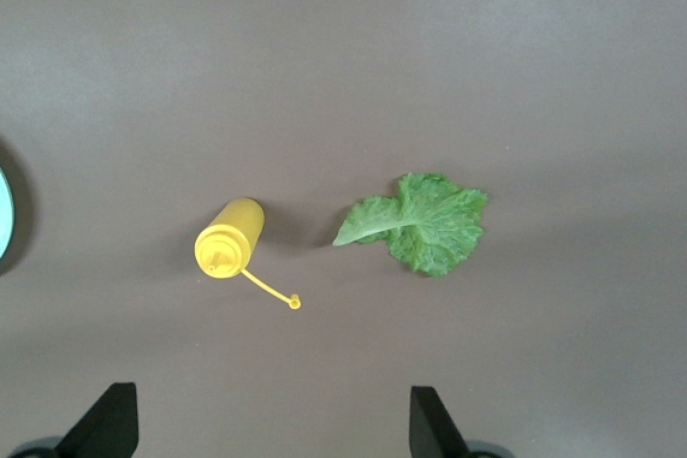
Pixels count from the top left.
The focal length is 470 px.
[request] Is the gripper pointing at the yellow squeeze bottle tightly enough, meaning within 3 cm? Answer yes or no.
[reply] No.
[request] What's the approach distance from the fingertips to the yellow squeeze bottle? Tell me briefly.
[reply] 22.1 cm from the fingertips.
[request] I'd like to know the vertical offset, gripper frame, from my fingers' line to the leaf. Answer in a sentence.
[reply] Jog 1.8 cm up.
